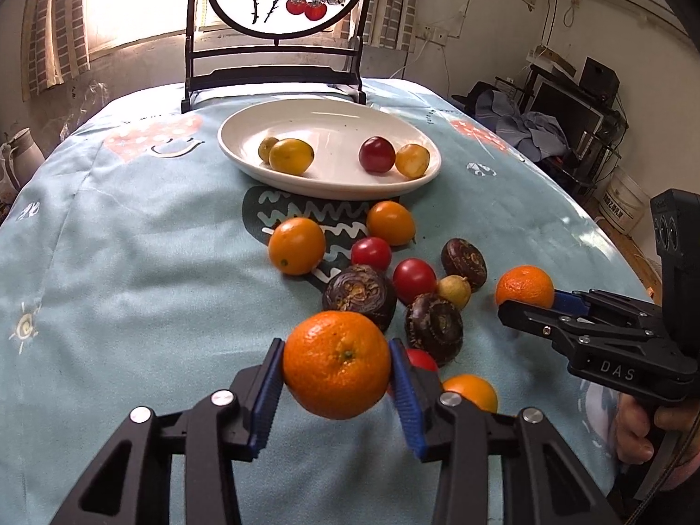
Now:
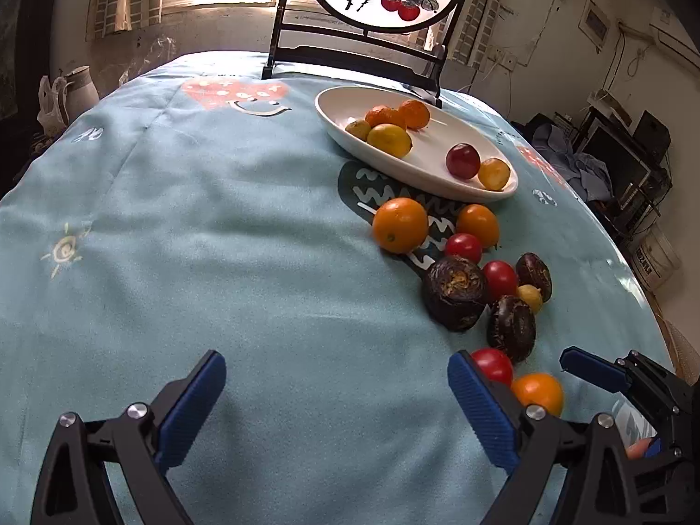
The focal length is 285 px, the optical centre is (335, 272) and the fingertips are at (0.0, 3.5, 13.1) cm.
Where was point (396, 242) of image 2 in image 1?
[290, 265]
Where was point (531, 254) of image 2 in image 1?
[455, 240]
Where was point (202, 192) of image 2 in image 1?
[121, 252]
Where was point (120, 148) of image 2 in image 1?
[54, 220]
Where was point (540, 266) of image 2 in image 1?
[466, 251]
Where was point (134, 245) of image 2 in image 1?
[74, 314]
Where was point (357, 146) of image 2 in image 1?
[254, 171]
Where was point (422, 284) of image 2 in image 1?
[322, 303]
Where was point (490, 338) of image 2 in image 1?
[409, 342]
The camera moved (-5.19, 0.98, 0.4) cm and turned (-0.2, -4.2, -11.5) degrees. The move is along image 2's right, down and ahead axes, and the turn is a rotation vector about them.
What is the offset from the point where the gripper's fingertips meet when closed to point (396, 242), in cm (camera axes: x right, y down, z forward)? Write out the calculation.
In image 1: (290, 265)
Lens distortion: small
Without the rotation = (290, 265) rotated by (0.2, 4.2, 11.5) degrees = (313, 257)
Disparity in x = 313 - 396 = -83 px
Pixels from centre = 313 - 335 = -22 px
Depth = (focal length * move right - pixels from centre * move ahead) / disparity = (285 * (-5.19) - (-22) * 0.4) / (-83) = (-1479.15 - (-8.8)) / (-83) = -1470.35 / (-83) = 17.7 cm
Right of the camera = (x - centre x) * depth / focal length = (396 - 335) * 17.7 / 285 = 3.8 cm
Down from the camera = (y - centre y) * depth / focal length = (242 - 272) * 17.7 / 285 = -1.9 cm
From the fingertips = (right, down, depth) - fingertips = (3.8, -1.9, 17.7) - (0.0, 3.5, 13.1) = (3.8, -5.4, 4.6) cm
Between the fingers? no
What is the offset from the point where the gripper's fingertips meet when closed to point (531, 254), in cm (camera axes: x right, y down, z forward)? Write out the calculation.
In image 1: (455, 240)
Lens distortion: too large to triangulate
Estimated depth: about 19.9 cm
Right of the camera: about 16.5 cm
Down from the camera: about -1.4 cm
From the fingertips = (right, down, depth) - fingertips = (16.5, -1.4, 19.9) - (0.0, 3.5, 13.1) = (16.5, -4.9, 6.8) cm
Between the fingers? no
